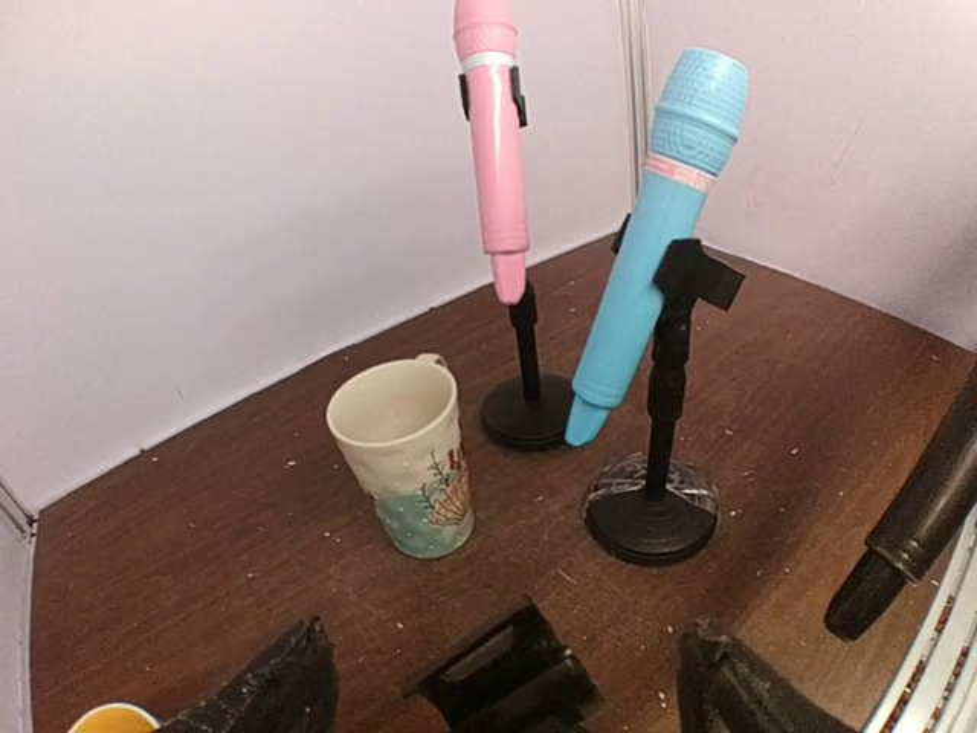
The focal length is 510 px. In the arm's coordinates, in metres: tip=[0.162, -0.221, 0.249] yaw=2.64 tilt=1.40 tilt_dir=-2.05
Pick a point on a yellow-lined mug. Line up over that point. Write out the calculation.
Yellow-lined mug: pixel (124, 713)
Spot straight below the gripper: (521, 714)
Offset right in the image ≈ -0.217 m
Offset up in the image ≈ 0.002 m
Image right, in the arm's axes = (cos(yaw), sin(yaw)) = (cos(2.64), sin(2.64)) = (-0.877, 0.481)
Image up, in the arm's axes = (-sin(yaw), cos(yaw)) = (-0.481, -0.877)
Move = offset right × image right + offset up × image up = -0.217 × (-0.877, 0.481) + 0.002 × (-0.481, -0.877) = (0.189, -0.106) m
Target = tip + move = (0.162, -0.221) + (0.189, -0.106) = (0.351, -0.327) m
Distance to move = √(0.189² + (-0.106)²) = 0.217 m
Lined up before the move (within 0.02 m)? 0.217 ≥ 0.02, so no
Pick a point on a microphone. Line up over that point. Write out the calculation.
Microphone: pixel (699, 110)
Spot straight below the gripper: (521, 714)
Offset right in the image ≈ 0.098 m
Offset up in the image ≈ 0.196 m
Image right, in the arm's axes = (cos(yaw), sin(yaw)) = (cos(2.64), sin(2.64)) = (-0.877, 0.481)
Image up, in the arm's axes = (-sin(yaw), cos(yaw)) = (-0.481, -0.877)
Move = offset right × image right + offset up × image up = 0.098 × (-0.877, 0.481) + 0.196 × (-0.481, -0.877) = (-0.180, -0.125) m
Target = tip + move = (0.162, -0.221) + (-0.180, -0.125) = (-0.018, -0.346) m
Distance to move = √((-0.180)² + (-0.125)²) = 0.219 m
Lined up before the move (within 0.02 m)? 0.219 ≥ 0.02, so no
